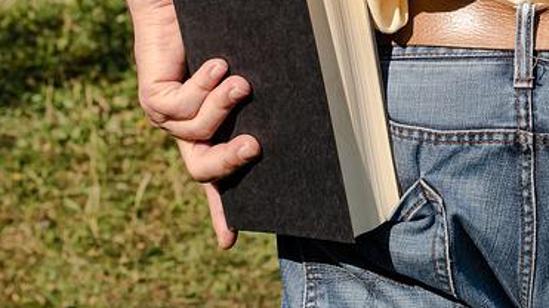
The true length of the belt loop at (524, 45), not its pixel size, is 6 cm.
